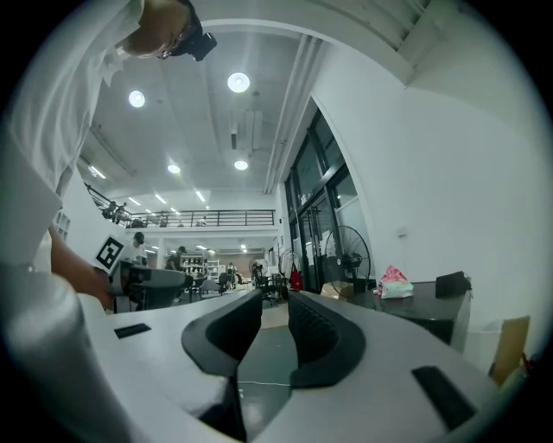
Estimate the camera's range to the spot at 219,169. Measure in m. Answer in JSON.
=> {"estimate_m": 5.41}
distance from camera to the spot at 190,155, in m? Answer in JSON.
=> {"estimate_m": 4.47}
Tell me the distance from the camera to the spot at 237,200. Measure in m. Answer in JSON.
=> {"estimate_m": 6.55}
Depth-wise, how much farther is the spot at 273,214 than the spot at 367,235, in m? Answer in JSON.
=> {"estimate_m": 4.82}
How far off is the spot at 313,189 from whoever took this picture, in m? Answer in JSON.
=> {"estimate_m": 3.16}
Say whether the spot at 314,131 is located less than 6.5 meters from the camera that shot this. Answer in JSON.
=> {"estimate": true}
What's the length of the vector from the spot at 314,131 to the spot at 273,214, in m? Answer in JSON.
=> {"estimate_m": 4.13}
